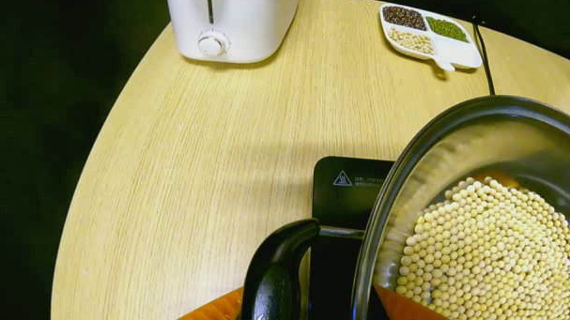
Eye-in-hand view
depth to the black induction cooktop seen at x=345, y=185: 7.8in
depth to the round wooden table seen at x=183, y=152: 10.7in
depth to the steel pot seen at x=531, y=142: 6.5in
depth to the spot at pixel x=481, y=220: 6.9in
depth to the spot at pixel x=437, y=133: 5.5in
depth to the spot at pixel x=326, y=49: 14.1in
